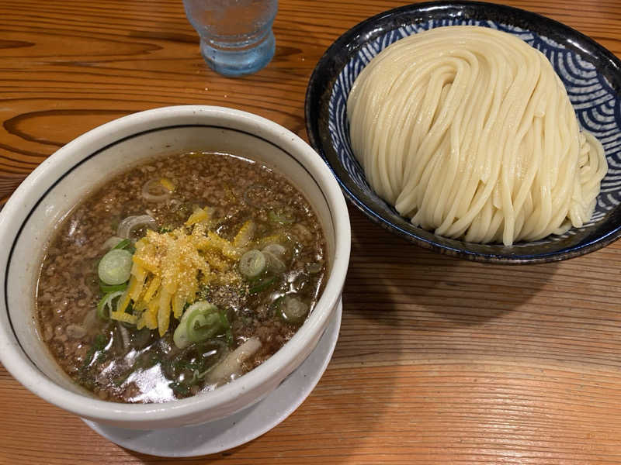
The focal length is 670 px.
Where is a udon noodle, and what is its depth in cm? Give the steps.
Pixel: (473, 138)
Edges: (361, 75), (594, 203)
Size in pixels = √((594 − 361)² + (203 − 75)²) = 266 px
Real size ≈ 15.4 cm
Distance = focal length × real size ÷ size in pixels = 670 × 15.4 ÷ 266 = 38.8 cm
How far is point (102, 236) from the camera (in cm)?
32.6
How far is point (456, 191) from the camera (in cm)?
37.3
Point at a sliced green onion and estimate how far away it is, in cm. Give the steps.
Pixel: (197, 324)
Edges: (175, 343), (217, 308)
Size in pixels = √((217 − 175)² + (343 − 308)²) = 55 px
Real size ≈ 2.4 cm
Distance = focal length × real size ÷ size in pixels = 670 × 2.4 ÷ 55 = 29.2 cm
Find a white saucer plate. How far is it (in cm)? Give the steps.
Pixel: (239, 420)
Edges: (127, 448), (332, 353)
Size in pixels = √((332 − 127)² + (448 − 353)²) = 226 px
Real size ≈ 10.6 cm
Distance = focal length × real size ÷ size in pixels = 670 × 10.6 ÷ 226 = 31.4 cm
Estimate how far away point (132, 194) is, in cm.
34.0
